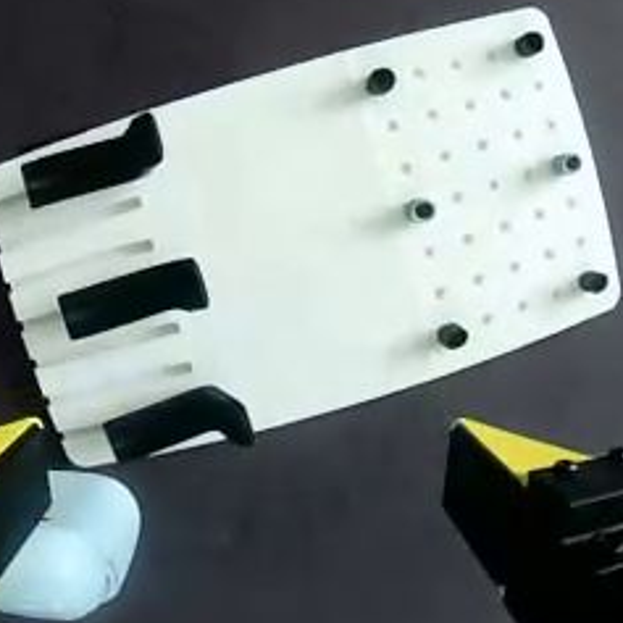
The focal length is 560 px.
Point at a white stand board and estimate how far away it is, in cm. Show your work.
Location: (287, 177)
Opposite edges: (256, 77), (354, 404)
Apparent span = √((354 - 256)² + (404 - 77)²) = 341 px
True span ≈ 15.9 cm
Distance = focal length · true span / apparent span = 560 · 15.9 / 341 = 26.1 cm
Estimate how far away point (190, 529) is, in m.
0.264
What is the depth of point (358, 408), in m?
0.259
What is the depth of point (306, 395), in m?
0.253
